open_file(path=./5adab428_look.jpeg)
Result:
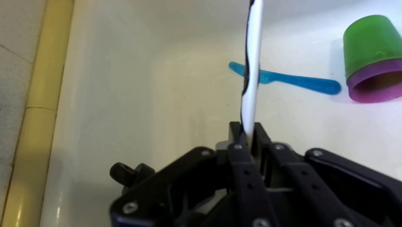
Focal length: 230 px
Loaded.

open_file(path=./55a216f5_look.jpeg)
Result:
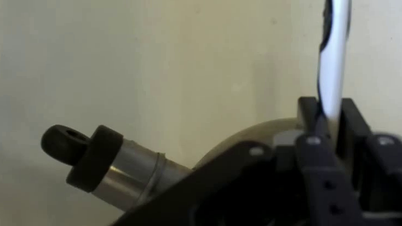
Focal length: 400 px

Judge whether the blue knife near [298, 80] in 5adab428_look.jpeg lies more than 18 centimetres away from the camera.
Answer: yes
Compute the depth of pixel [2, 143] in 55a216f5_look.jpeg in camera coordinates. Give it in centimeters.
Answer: 26.4 centimetres
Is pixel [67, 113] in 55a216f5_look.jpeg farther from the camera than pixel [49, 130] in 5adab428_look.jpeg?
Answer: yes
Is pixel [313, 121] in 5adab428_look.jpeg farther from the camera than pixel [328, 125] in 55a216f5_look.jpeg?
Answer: yes
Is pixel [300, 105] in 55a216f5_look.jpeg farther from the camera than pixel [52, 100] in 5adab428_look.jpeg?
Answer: no
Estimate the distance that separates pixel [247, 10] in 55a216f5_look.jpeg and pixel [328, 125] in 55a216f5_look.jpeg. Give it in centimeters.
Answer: 24.1 centimetres
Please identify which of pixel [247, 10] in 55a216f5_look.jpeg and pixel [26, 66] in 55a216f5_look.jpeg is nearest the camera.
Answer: pixel [26, 66] in 55a216f5_look.jpeg
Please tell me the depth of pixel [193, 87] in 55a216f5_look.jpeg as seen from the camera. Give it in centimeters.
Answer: 37.3 centimetres
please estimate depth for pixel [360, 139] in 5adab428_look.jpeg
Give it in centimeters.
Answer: 31.9 centimetres
